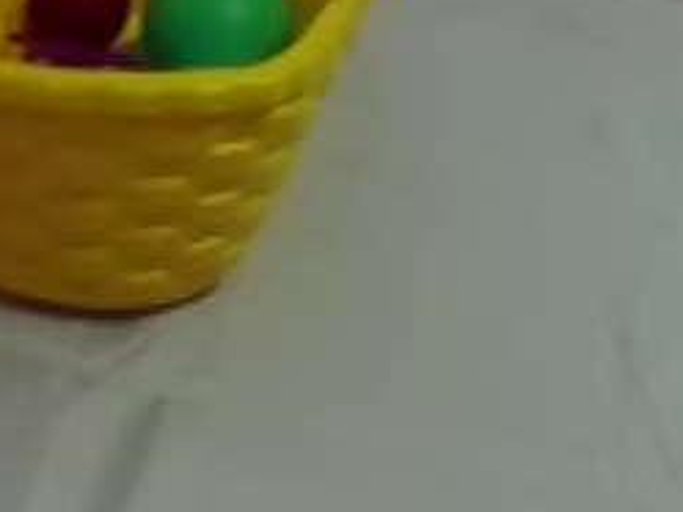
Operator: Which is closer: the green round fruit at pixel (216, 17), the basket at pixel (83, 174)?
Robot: The basket
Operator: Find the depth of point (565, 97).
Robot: Around 51.4 cm
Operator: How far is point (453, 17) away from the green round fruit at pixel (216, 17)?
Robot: Around 19.9 cm
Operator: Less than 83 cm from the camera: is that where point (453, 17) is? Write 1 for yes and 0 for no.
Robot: 1
